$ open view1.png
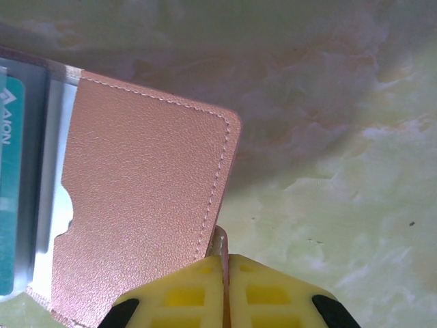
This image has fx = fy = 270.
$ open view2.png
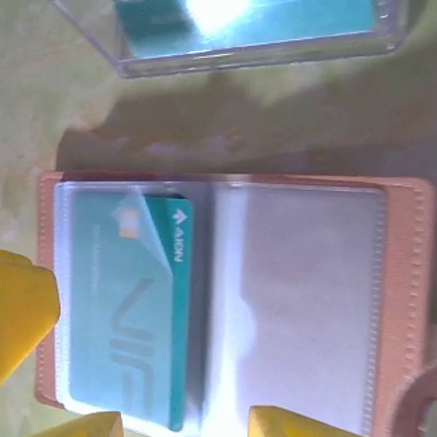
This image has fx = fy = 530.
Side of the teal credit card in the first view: left.
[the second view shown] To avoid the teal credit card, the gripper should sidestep right.
